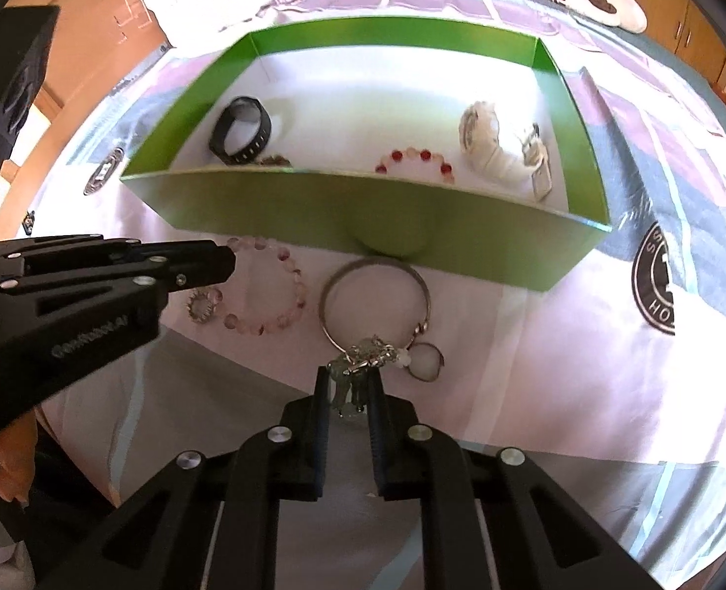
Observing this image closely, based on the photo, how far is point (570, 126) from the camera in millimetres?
125

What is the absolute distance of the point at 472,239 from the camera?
13.1 centimetres

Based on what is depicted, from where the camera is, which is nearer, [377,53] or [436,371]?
[436,371]

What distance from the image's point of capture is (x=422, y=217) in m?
0.12

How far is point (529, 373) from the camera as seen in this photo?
0.14 m

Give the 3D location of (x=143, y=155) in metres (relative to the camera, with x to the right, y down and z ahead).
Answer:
(-0.154, -0.100, 0.157)

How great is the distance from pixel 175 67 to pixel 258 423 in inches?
24.38

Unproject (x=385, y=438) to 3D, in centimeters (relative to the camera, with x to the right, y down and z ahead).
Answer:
(0.7, 4.0, 7.8)

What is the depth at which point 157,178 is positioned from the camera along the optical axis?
13.8 cm

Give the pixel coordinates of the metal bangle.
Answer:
[375,303]

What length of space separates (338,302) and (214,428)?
4.24 inches

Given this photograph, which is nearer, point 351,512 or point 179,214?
point 351,512

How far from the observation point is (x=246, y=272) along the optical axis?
0.19 m

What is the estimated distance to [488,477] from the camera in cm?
6.5

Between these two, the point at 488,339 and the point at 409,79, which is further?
the point at 409,79

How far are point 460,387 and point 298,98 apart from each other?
0.923 ft

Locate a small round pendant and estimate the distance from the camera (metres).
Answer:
[427,364], 0.153 metres

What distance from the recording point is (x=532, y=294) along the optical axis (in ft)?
0.52

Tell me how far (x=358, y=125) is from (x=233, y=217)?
12.8 centimetres

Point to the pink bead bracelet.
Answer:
(277, 293)
